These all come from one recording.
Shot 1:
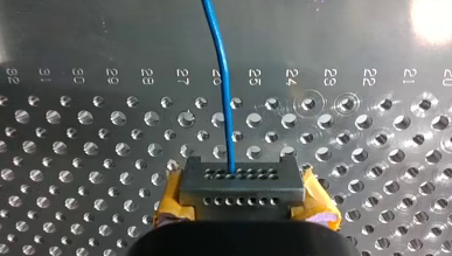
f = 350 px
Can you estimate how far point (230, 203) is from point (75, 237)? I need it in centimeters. 17.6
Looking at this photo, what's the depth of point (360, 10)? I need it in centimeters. 17.3
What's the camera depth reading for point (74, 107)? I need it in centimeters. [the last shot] 21.2
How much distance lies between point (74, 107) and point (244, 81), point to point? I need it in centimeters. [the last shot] 10.3
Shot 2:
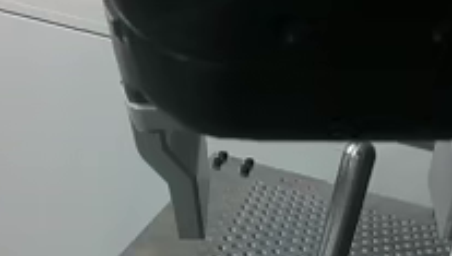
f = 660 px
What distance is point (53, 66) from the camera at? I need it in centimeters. 125.3
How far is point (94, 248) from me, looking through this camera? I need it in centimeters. 133.3
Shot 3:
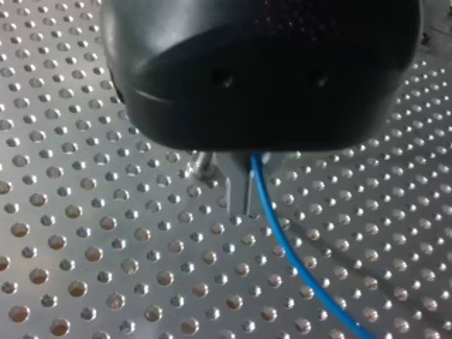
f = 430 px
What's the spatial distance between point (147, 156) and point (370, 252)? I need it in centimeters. 15.7
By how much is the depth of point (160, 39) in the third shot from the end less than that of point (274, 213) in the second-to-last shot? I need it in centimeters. 40.9
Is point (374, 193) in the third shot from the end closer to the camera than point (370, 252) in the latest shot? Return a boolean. true
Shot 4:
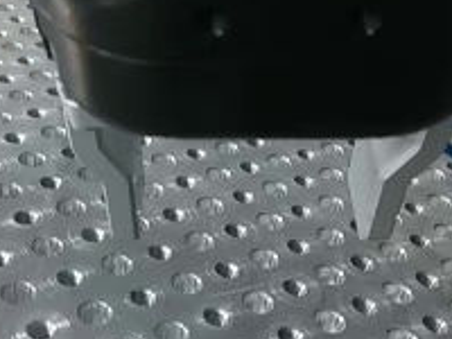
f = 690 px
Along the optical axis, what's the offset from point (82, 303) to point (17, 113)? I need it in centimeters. 7.2
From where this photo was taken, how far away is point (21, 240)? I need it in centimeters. 18.8
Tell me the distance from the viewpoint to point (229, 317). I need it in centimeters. 18.0
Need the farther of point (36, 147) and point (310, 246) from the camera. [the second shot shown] point (36, 147)
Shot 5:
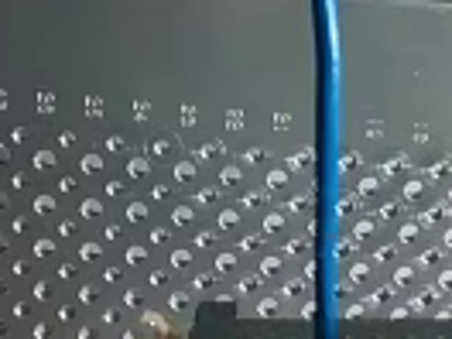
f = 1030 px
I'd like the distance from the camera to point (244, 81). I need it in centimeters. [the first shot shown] 19.3
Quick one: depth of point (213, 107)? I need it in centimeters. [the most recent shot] 44.4
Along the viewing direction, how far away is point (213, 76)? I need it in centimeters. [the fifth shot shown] 44.0
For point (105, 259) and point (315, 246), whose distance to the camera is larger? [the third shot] point (315, 246)
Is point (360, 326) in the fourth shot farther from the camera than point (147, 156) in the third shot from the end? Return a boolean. false
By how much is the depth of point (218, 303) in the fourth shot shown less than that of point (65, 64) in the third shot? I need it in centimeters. 11.6
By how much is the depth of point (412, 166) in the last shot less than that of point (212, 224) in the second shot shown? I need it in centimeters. 10.6
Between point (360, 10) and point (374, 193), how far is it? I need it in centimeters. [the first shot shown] 10.5
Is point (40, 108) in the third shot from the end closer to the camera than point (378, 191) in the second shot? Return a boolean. true
